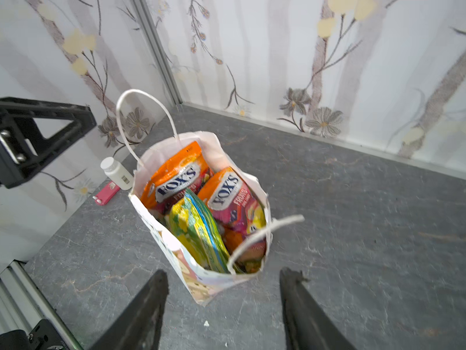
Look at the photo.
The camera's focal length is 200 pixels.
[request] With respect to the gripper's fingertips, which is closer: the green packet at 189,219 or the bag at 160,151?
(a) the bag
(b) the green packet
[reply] b
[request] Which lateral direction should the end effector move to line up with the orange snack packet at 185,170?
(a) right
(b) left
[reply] b
